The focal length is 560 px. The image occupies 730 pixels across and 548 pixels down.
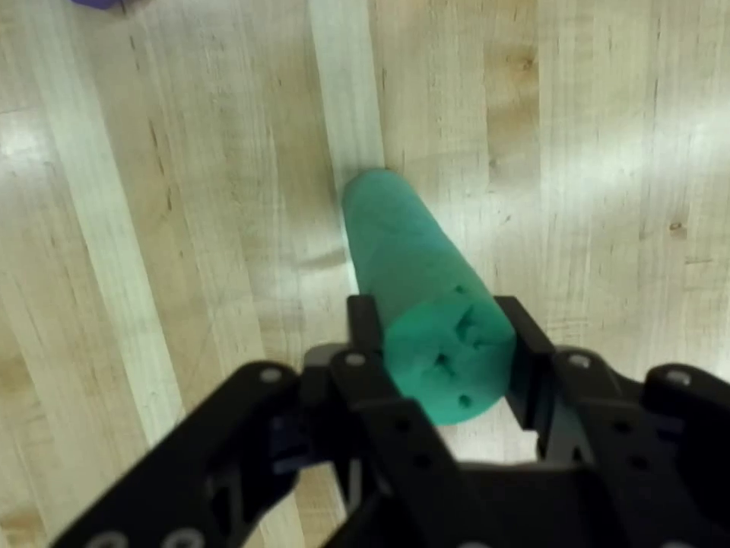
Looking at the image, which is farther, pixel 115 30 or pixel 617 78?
pixel 617 78

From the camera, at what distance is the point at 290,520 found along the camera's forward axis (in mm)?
365

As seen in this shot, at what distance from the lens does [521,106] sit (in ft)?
0.924

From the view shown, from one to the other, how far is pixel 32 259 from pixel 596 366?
27.9cm

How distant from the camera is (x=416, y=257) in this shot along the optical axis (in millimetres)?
164

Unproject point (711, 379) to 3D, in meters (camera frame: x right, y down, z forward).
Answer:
(0.073, 0.022, 0.122)

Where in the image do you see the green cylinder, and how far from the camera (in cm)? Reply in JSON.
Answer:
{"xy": [414, 281], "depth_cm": 15.1}

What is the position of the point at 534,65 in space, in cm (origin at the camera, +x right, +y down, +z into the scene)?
(8.2, -10.1, 27.5)

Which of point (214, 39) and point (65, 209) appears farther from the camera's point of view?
point (65, 209)

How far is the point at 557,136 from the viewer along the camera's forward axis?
28.9cm

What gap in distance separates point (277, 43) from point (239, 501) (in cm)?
22.1

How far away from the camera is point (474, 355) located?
145mm

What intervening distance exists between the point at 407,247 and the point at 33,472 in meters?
0.296

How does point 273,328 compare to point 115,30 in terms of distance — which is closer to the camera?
point 115,30

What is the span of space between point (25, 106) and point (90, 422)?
180 mm

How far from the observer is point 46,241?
0.930 feet

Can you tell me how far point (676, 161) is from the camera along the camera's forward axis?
298mm

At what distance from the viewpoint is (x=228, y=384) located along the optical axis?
0.369 feet
